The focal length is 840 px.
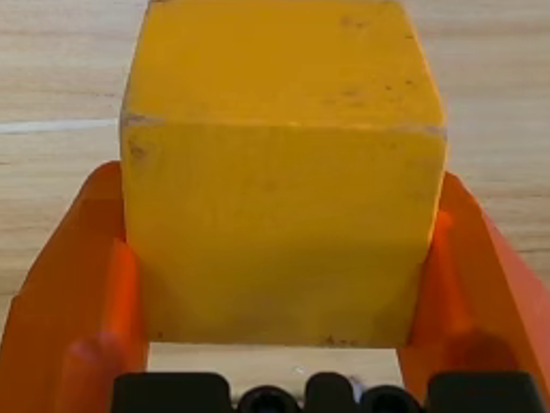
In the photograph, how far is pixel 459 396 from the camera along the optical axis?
84 millimetres

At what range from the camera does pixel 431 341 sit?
0.382 ft

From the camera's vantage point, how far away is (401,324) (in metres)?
0.13

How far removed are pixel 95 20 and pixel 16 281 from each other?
0.09 meters

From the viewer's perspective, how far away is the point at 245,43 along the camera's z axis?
120mm

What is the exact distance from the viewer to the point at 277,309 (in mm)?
127

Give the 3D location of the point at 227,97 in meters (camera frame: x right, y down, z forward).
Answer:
(-0.006, -0.015, 0.111)

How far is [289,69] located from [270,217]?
2.1 cm

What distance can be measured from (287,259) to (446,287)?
0.073 feet

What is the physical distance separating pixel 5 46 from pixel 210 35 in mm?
112

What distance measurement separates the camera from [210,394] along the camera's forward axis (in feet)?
0.27

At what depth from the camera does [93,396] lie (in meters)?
0.10

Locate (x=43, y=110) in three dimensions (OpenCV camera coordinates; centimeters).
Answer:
(-6.3, -2.6, 22.6)

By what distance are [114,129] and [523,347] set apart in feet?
0.50

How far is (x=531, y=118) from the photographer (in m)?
0.24

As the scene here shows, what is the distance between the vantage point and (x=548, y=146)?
9.55 inches

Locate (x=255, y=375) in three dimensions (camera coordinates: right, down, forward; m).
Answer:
(-0.007, 0.056, 0.285)
